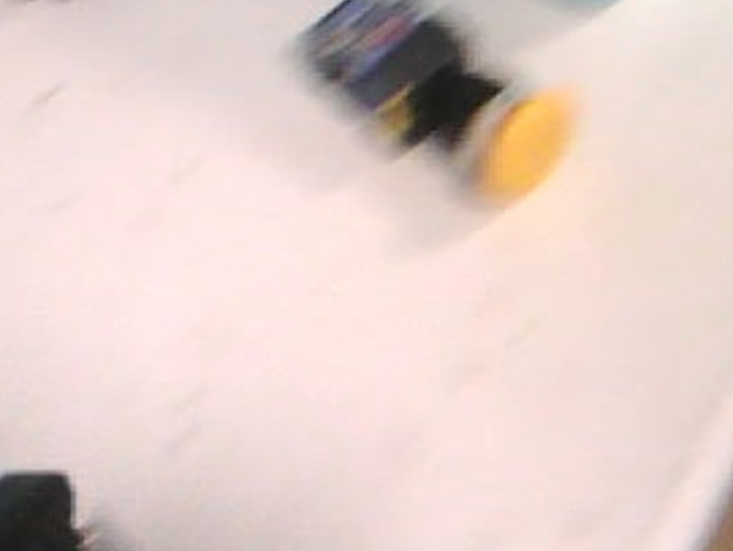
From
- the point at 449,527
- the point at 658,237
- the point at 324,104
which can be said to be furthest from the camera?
the point at 324,104

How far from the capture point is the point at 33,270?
1.288 feet

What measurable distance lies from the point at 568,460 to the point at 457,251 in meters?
0.070

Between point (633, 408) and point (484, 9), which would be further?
point (484, 9)

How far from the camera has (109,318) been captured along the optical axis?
38.4cm

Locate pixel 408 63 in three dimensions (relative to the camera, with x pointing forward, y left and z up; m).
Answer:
(0.385, -0.012, 0.061)

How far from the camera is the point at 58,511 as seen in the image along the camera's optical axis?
105mm

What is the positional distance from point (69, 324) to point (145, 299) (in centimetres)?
2.1

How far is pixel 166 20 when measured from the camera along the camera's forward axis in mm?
434

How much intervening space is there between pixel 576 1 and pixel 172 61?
0.431 feet

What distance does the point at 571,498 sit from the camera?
0.349m

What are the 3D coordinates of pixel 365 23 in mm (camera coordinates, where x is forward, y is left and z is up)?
(395, 1, 75)

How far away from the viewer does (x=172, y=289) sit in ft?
1.269

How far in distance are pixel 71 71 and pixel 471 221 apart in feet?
0.442

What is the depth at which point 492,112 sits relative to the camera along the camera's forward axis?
1.224 ft

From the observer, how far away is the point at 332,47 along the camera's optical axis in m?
0.393

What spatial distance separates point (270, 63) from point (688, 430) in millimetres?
173

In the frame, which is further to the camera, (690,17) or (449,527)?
(690,17)

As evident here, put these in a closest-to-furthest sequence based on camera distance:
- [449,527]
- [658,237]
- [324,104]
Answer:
[449,527]
[658,237]
[324,104]

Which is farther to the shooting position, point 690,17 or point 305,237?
point 690,17

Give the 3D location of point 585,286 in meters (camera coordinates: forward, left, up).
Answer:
(0.379, -0.062, -0.003)

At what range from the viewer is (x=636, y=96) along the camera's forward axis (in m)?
0.411

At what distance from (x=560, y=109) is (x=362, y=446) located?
0.358 feet
